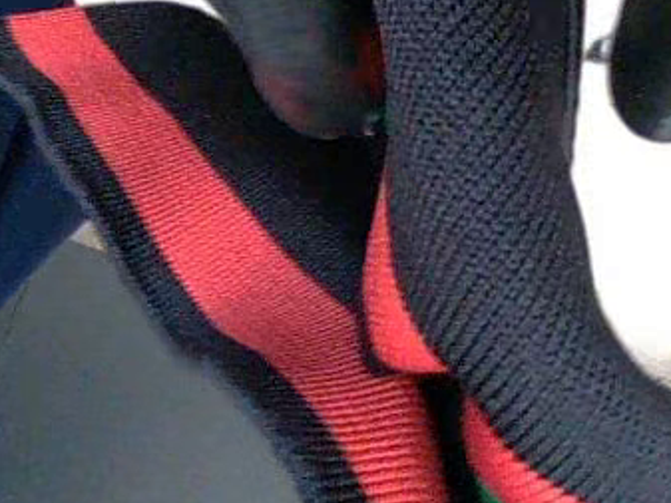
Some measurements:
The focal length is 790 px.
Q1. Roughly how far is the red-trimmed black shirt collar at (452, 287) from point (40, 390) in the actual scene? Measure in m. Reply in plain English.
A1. Around 0.694 m.

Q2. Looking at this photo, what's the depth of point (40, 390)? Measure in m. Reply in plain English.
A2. Looks like 0.703 m.

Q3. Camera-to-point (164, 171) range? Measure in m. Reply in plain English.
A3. Looks like 0.112 m.

